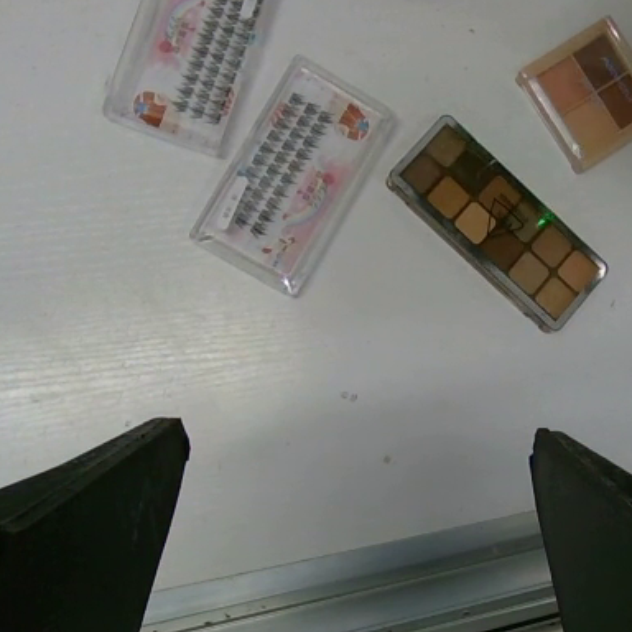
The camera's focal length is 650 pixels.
Turn this picture through a full turn: is the square peach palette at (594,96) then on the right or left of it?
A) right
B) left

A

Would the square peach palette at (594,96) have to move leftward in the image to sit directly above or below the long eyeshadow palette at (451,180)?
A) yes
B) no

A

